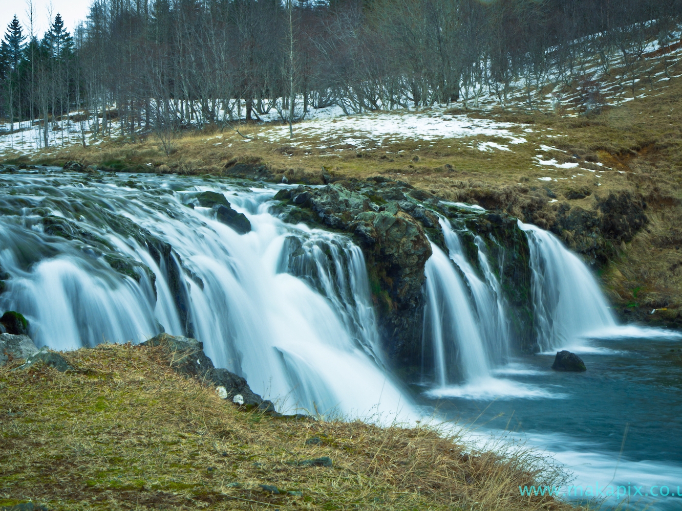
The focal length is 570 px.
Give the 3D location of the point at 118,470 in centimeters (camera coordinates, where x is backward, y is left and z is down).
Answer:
(-336, 132, 128)

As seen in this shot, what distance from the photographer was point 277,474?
356 cm

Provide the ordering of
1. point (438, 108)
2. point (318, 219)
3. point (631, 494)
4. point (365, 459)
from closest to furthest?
point (365, 459)
point (631, 494)
point (318, 219)
point (438, 108)

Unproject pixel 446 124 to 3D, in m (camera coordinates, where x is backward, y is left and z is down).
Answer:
(-34.53, -6.32, -7.89)

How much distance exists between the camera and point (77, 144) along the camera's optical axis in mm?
46924

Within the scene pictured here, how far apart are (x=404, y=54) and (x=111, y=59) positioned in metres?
30.0

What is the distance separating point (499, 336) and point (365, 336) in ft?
14.6

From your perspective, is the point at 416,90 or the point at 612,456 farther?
the point at 416,90

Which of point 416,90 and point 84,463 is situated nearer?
point 84,463

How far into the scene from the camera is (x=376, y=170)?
77.6ft

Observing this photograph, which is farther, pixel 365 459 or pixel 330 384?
pixel 330 384

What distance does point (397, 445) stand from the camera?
4.53 m

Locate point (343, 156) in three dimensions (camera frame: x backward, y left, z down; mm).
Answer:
(-26716, -103, -4622)

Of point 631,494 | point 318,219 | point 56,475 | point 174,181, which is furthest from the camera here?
point 174,181

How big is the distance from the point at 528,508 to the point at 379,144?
87.6 ft

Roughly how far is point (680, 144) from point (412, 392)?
25402mm

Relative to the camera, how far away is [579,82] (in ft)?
155

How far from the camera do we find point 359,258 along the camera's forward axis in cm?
1259

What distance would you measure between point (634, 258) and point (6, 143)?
52789mm

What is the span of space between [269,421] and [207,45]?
46.1 metres

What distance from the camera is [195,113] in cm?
4980

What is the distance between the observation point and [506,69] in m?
45.6

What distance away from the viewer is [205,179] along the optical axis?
19.8m
